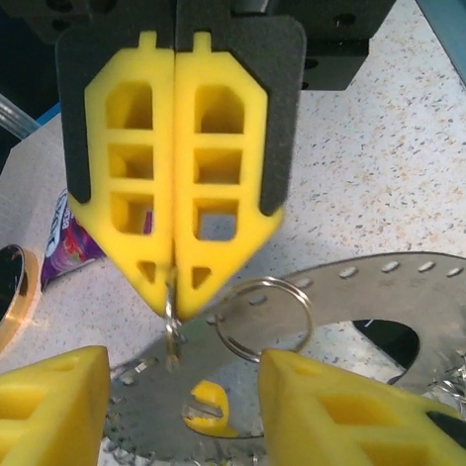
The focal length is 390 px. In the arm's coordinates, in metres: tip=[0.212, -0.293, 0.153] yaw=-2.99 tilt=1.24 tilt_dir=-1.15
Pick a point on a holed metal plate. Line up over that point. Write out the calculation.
Holed metal plate: pixel (141, 396)
Spot straight below the gripper: (369, 448)
Offset right in the picture ≈ -0.027 m
Offset up in the picture ≈ 0.001 m
Picture right, in the arm's axes = (cos(yaw), sin(yaw)) = (cos(-2.99), sin(-2.99)) = (-0.989, -0.151)
Picture up, in the arm's axes = (-sin(yaw), cos(yaw)) = (0.151, -0.989)
Move = offset right · picture right + offset up · picture up = -0.027 · (-0.989, -0.151) + 0.001 · (0.151, -0.989) = (0.027, 0.003) m
New position = tip + move = (0.212, -0.293) + (0.027, 0.003) = (0.239, -0.290) m
Distance to move = √(0.027² + 0.003²) = 0.027 m
Already lined up (within 0.02 m)? 0.027 ≥ 0.02, so no
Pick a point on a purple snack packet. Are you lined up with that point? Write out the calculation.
Purple snack packet: pixel (71, 247)
Spot straight below the gripper: (369, 448)
Offset right in the picture ≈ -0.230 m
Offset up in the picture ≈ 0.196 m
Picture right, in the arm's axes = (cos(yaw), sin(yaw)) = (cos(-2.99), sin(-2.99)) = (-0.989, -0.151)
Picture up, in the arm's axes = (-sin(yaw), cos(yaw)) = (0.151, -0.989)
Move = offset right · picture right + offset up · picture up = -0.230 · (-0.989, -0.151) + 0.196 · (0.151, -0.989) = (0.257, -0.159) m
New position = tip + move = (0.212, -0.293) + (0.257, -0.159) = (0.469, -0.452) m
Distance to move = √(0.257² + (-0.159)²) = 0.302 m
Lined up (within 0.02 m)? 0.302 ≥ 0.02, so no
